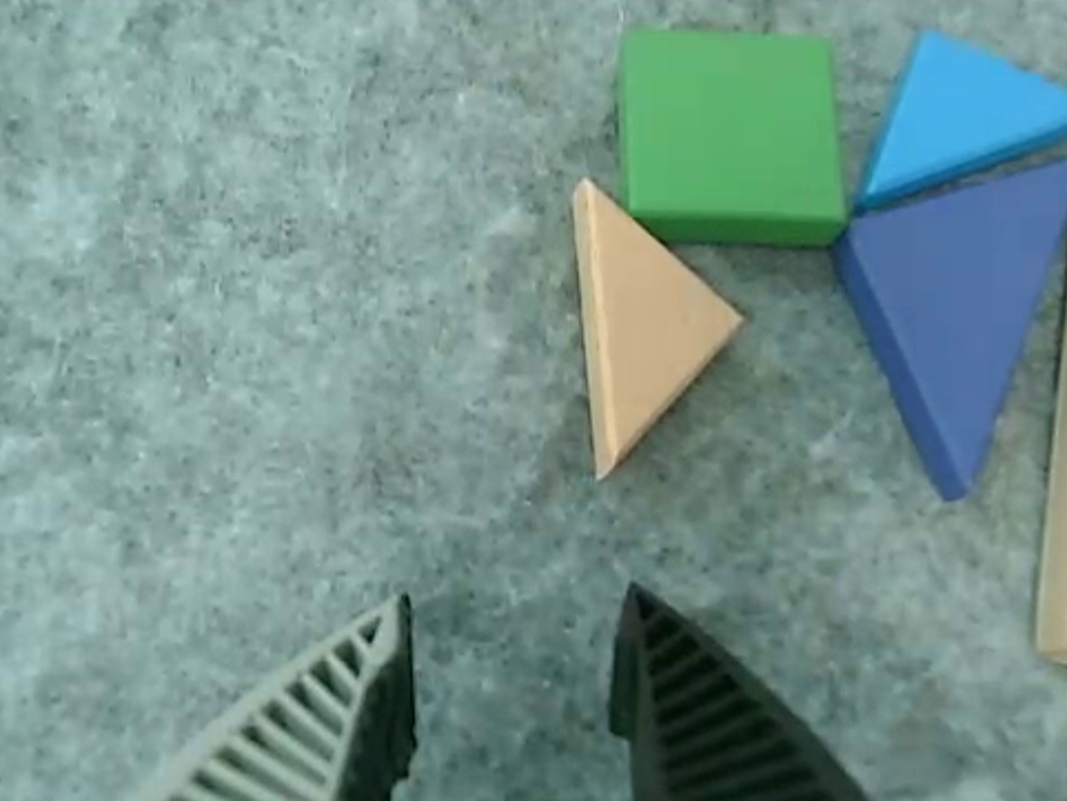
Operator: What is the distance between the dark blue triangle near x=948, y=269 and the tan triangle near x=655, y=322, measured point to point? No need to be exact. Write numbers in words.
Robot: five centimetres
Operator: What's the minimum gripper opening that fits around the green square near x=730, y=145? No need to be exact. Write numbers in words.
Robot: four centimetres
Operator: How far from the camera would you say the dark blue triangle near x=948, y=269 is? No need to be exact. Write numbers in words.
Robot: sixteen centimetres
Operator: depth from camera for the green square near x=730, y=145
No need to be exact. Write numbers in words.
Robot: sixteen centimetres
